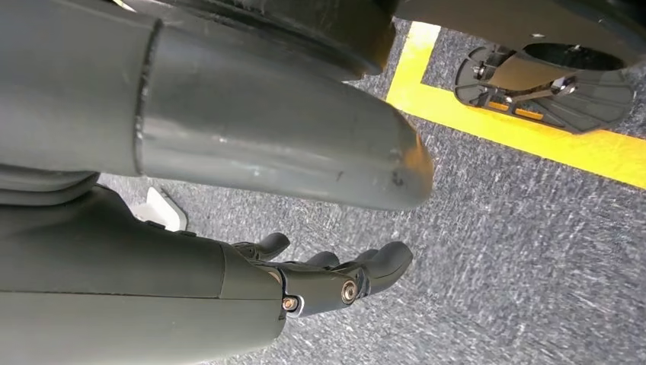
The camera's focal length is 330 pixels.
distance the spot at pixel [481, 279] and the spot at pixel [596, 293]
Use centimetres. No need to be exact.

approx. 17 cm

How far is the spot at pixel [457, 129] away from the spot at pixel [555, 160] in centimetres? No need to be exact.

approx. 17 cm

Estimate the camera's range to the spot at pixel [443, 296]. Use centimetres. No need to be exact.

approx. 66 cm

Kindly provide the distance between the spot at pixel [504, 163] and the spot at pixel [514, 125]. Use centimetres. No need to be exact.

approx. 7 cm

